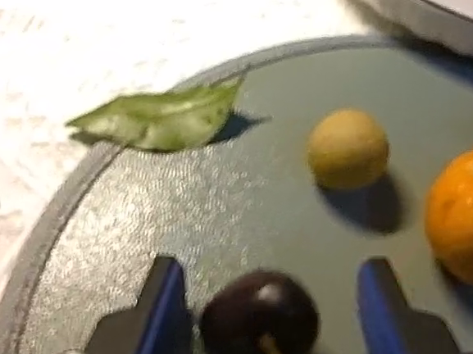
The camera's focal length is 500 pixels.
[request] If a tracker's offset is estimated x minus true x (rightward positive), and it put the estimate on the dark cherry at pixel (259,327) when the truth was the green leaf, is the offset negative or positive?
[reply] positive
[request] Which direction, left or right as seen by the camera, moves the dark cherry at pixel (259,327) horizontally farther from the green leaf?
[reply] right
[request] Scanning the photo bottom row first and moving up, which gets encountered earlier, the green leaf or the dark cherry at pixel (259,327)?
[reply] the dark cherry
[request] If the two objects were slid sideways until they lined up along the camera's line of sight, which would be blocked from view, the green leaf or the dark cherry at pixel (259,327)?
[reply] the green leaf
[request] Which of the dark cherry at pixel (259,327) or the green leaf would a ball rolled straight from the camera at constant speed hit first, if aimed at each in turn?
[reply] the dark cherry
